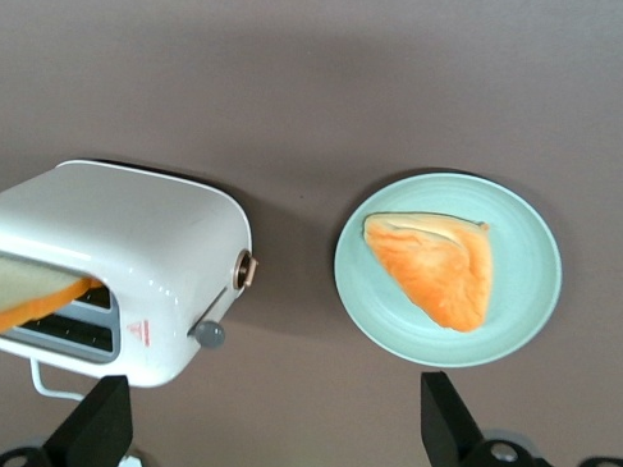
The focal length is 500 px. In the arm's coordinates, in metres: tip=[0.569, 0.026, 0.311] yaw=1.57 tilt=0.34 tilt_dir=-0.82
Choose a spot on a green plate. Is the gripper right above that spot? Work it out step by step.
Green plate: at (536, 278)
Spot straight below the gripper: (387, 139)
Gap right in the picture ≈ 0.138 m
Gap up in the picture ≈ -0.121 m
Picture right, in the arm's axes = (cos(yaw), sin(yaw)) = (cos(1.57), sin(1.57)) = (0.001, 1.000)
Picture up, in the arm's axes = (-sin(yaw), cos(yaw)) = (-1.000, 0.001)
Move = gap right × picture right + gap up × picture up = 0.138 × (0.001, 1.000) + (-0.121) × (-1.000, 0.001) = (0.121, 0.138) m
Target = tip + move = (0.569, 0.026) + (0.121, 0.138) = (0.690, 0.164) m
Length of the move = √(0.121² + 0.138²) = 0.184 m
Lined up (within 0.02 m)? 0.184 ≥ 0.02, so no
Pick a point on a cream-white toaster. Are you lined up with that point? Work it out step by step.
Cream-white toaster: at (102, 278)
Spot straight below the gripper: (387, 139)
Gap right in the picture ≈ -0.188 m
Gap up in the picture ≈ -0.072 m
Picture right, in the arm's axes = (cos(yaw), sin(yaw)) = (cos(1.57), sin(1.57)) = (0.001, 1.000)
Picture up, in the arm's axes = (-sin(yaw), cos(yaw)) = (-1.000, 0.001)
Move = gap right × picture right + gap up × picture up = -0.188 × (0.001, 1.000) + (-0.072) × (-1.000, 0.001) = (0.072, -0.188) m
Target = tip + move = (0.569, 0.026) + (0.072, -0.188) = (0.641, -0.162) m
Length of the move = √(0.072² + (-0.188)²) = 0.201 m
Lined up (within 0.02 m)? 0.201 ≥ 0.02, so no
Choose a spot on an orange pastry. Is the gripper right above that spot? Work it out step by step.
Orange pastry: at (440, 266)
Spot straight below the gripper: (387, 139)
Gap right in the picture ≈ 0.052 m
Gap up in the picture ≈ -0.099 m
Picture right, in the arm's axes = (cos(yaw), sin(yaw)) = (cos(1.57), sin(1.57)) = (0.001, 1.000)
Picture up, in the arm's axes = (-sin(yaw), cos(yaw)) = (-1.000, 0.001)
Move = gap right × picture right + gap up × picture up = 0.052 × (0.001, 1.000) + (-0.099) × (-1.000, 0.001) = (0.099, 0.052) m
Target = tip + move = (0.569, 0.026) + (0.099, 0.052) = (0.668, 0.078) m
Length of the move = √(0.099² + 0.052²) = 0.112 m
Lined up (within 0.02 m)? 0.112 ≥ 0.02, so no
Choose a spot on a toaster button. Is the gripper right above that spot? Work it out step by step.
Toaster button: at (206, 334)
Spot straight below the gripper: (387, 139)
Gap right in the picture ≈ -0.120 m
Gap up in the picture ≈ -0.123 m
Picture right, in the arm's axes = (cos(yaw), sin(yaw)) = (cos(1.57), sin(1.57)) = (0.001, 1.000)
Picture up, in the arm's axes = (-sin(yaw), cos(yaw)) = (-1.000, 0.001)
Move = gap right × picture right + gap up × picture up = -0.120 × (0.001, 1.000) + (-0.123) × (-1.000, 0.001) = (0.123, -0.120) m
Target = tip + move = (0.569, 0.026) + (0.123, -0.120) = (0.692, -0.094) m
Length of the move = √(0.123² + (-0.120)²) = 0.172 m
Lined up (within 0.02 m)? 0.172 ≥ 0.02, so no
